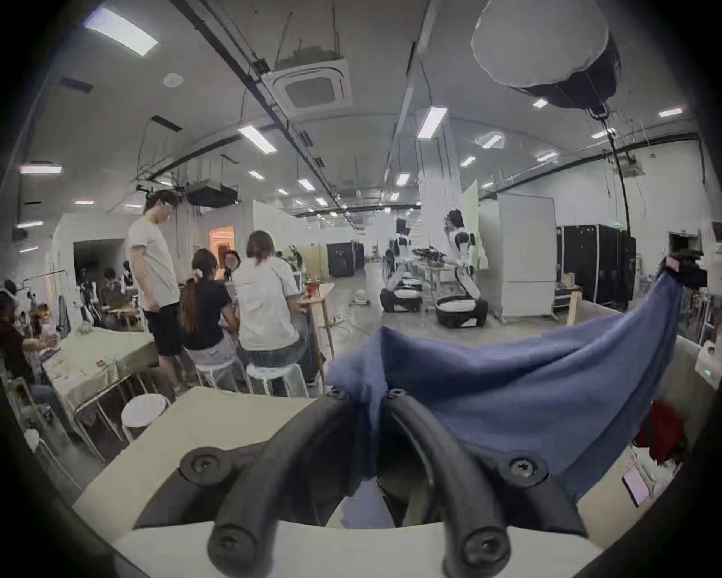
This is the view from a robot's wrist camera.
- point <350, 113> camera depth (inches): 177
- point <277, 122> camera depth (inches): 114
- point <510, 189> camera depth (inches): 229
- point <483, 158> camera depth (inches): 221
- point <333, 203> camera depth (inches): 296
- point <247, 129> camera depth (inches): 104
